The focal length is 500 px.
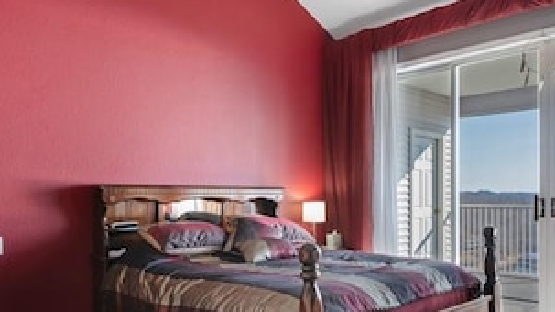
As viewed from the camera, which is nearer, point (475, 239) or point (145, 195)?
point (145, 195)

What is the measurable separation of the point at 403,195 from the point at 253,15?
2.24 m

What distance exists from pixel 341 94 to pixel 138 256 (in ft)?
8.73

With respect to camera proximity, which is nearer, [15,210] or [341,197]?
[15,210]

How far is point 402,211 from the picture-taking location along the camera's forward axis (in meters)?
4.94

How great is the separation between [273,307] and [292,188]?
9.52ft

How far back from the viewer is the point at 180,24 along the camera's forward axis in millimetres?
4507

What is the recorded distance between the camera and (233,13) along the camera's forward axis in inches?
191

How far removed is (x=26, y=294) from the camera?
3722 millimetres

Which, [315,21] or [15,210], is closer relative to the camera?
[15,210]

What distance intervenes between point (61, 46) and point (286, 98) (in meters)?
1.99

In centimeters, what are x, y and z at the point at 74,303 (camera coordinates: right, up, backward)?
(-140, -107, -390)

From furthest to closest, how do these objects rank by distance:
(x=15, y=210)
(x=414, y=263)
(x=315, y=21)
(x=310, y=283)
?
(x=315, y=21), (x=15, y=210), (x=414, y=263), (x=310, y=283)

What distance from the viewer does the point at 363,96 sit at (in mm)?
5099

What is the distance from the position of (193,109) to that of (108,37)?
794 mm

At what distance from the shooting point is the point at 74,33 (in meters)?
4.02

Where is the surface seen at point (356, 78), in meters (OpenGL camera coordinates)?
(0.83, 0.78, -5.17)

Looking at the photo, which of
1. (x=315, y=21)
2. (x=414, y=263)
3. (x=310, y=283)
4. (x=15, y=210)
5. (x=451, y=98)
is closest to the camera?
(x=310, y=283)

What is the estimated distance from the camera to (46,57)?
12.8ft

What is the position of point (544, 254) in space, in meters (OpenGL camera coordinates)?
(2.14, -0.78, -3.66)

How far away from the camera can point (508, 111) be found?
14.4 ft

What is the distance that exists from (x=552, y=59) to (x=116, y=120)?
11.2 ft

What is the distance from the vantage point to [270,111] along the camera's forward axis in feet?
16.6
